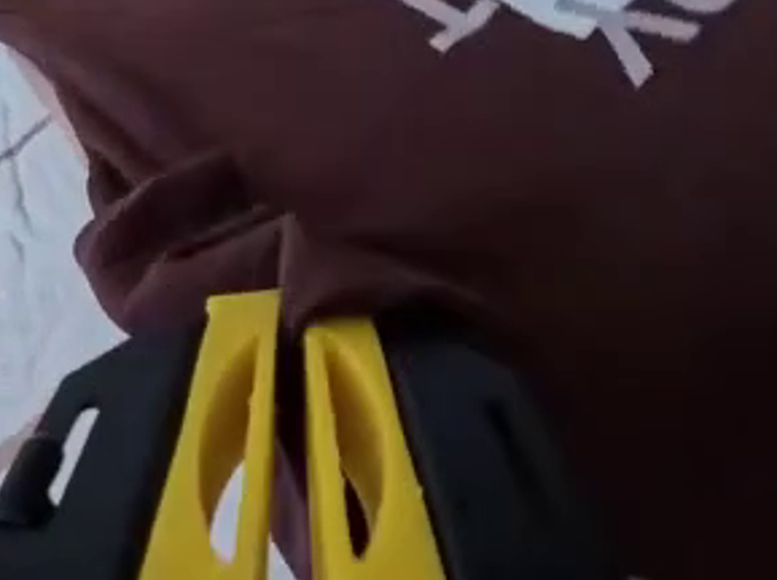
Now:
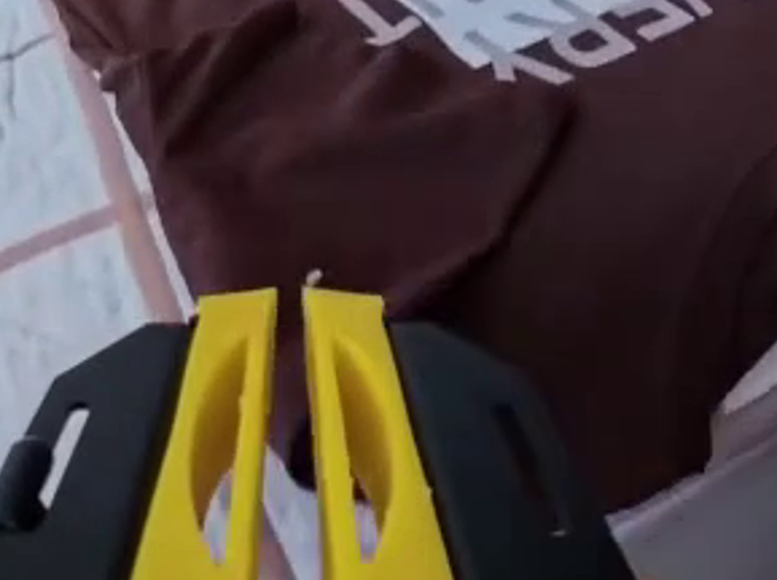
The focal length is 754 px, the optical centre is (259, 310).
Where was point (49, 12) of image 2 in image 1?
[41, 90]
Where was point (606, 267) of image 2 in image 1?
out of view
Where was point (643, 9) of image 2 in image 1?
out of view
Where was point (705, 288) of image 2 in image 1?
out of view
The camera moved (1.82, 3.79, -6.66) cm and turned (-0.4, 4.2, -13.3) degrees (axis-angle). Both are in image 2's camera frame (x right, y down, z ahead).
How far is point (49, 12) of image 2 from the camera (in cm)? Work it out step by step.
Same point in image 1: (41, 90)
Lens distortion: too large to triangulate
Depth ≈ 50.5 cm
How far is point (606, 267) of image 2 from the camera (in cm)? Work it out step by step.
Same point in image 1: out of view, so can't triangulate
Depth ≈ 27.6 cm
